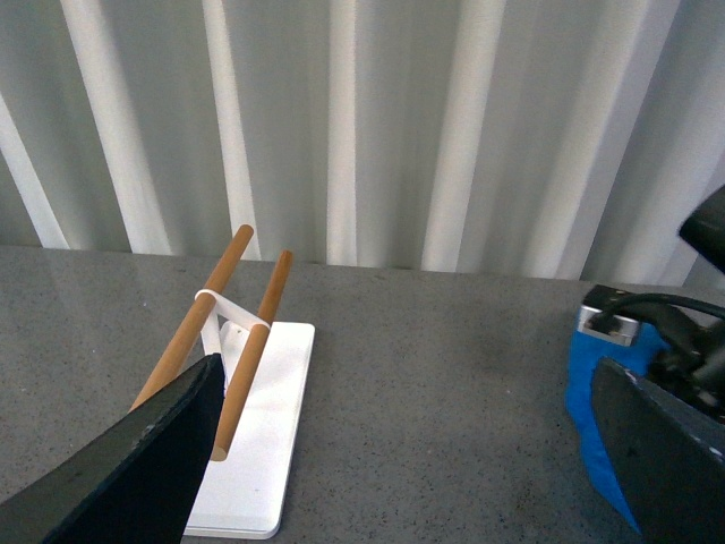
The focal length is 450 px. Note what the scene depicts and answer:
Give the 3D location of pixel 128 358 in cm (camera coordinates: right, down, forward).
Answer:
(-25.6, 8.8, 49.4)

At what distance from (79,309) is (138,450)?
0.59 metres

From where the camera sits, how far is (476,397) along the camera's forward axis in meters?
0.47

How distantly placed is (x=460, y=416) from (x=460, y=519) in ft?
0.35

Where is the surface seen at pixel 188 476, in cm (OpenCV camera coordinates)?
(-3.3, 3.8, 8.6)

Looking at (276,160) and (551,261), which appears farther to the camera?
(551,261)

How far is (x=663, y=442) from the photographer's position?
7.9cm

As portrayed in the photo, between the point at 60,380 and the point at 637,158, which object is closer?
the point at 60,380

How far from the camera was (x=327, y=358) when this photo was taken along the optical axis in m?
0.51

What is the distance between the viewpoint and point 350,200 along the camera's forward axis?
0.62 metres

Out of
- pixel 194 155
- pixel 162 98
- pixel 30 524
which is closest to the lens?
pixel 30 524

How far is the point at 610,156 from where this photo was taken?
0.58m

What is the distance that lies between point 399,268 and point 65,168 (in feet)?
1.67

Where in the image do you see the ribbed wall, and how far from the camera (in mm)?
(395, 126), 581 mm

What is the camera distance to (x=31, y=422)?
0.41 m

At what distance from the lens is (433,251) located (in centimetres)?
67.2

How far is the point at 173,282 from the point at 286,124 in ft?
0.88

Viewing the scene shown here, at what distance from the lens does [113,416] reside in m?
0.42
